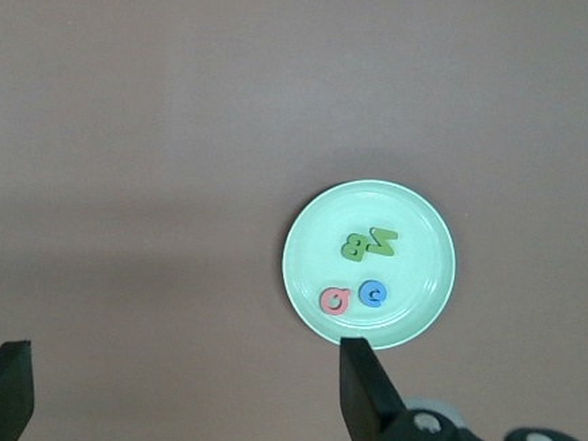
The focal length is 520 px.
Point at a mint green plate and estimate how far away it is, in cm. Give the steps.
Position in the image: (368, 254)
Endpoints: (285, 250), (453, 275)
Size in pixels = sqrt((453 - 285)^2 + (275 - 250)^2) = 170 px
Real size: about 19.8 cm
Depth = focal length * real size / size in pixels = 520 * 19.8 / 170 = 60.6 cm
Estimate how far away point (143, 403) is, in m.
0.639
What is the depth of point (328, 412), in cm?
63.1
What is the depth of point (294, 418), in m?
0.633
